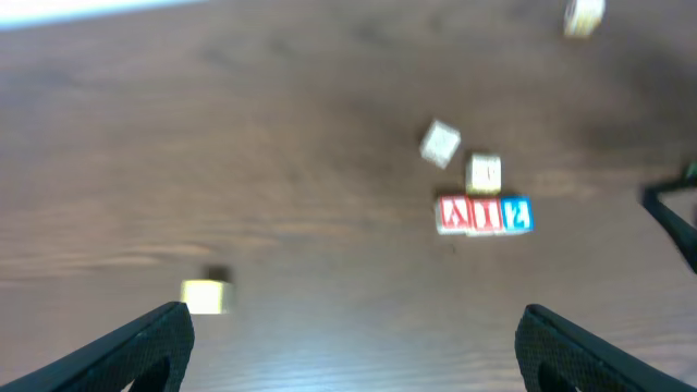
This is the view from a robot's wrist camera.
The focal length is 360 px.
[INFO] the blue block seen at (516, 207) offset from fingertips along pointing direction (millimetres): 243
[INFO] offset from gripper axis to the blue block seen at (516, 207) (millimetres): 166 right and 93 down
